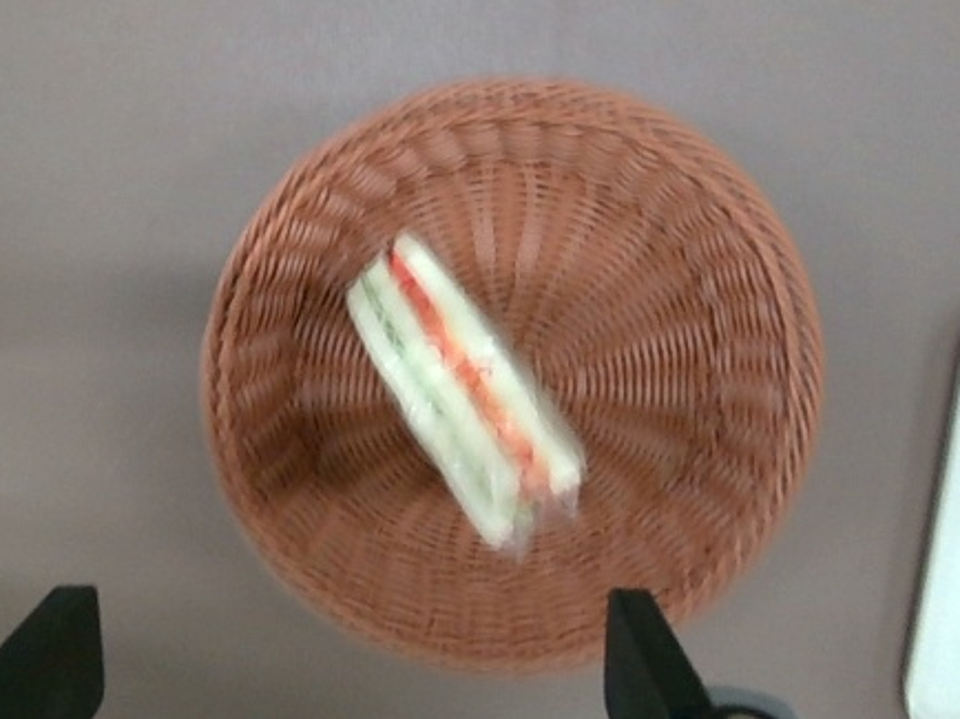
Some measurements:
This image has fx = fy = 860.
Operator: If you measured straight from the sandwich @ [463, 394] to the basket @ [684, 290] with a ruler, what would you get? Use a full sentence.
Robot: Measured in 3D, the distance from the sandwich to the basket is 14.2 centimeters.
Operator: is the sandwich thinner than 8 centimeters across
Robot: yes
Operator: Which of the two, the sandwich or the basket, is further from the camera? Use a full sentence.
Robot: Of the sandwich and the basket, the more remote from the camera is the basket.
